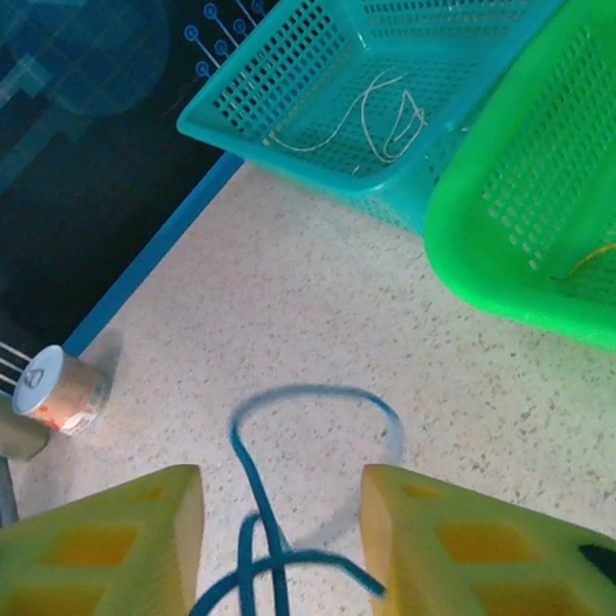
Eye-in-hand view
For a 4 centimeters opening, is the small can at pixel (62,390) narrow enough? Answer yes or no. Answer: no
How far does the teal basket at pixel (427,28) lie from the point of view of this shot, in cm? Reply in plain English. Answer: From the viewpoint of this photo, the teal basket at pixel (427,28) is 53.1 centimeters away.
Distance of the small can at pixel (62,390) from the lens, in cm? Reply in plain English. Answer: The photo places the small can at pixel (62,390) at a depth of 51.1 centimeters.
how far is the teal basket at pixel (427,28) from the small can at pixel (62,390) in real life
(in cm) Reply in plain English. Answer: The distance separating the small can at pixel (62,390) and the teal basket at pixel (427,28) is roughly 50.6 centimeters.
